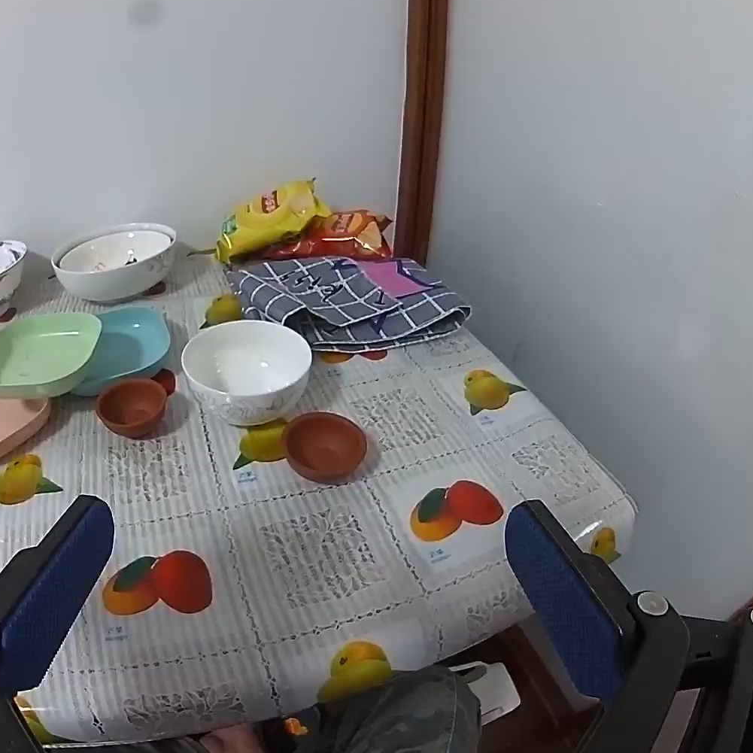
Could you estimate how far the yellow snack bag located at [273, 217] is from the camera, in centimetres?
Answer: 66.7 cm or so.
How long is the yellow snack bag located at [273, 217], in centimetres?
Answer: 16.9 cm or so.
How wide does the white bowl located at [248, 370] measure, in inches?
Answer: Probably around 4.6 in.
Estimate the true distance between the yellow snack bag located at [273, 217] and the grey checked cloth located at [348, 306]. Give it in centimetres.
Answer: 20.5 cm or so.
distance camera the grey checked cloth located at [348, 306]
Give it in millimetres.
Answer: Estimated at 571 mm.
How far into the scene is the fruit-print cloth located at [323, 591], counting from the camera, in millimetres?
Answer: Somewhere near 305 mm.
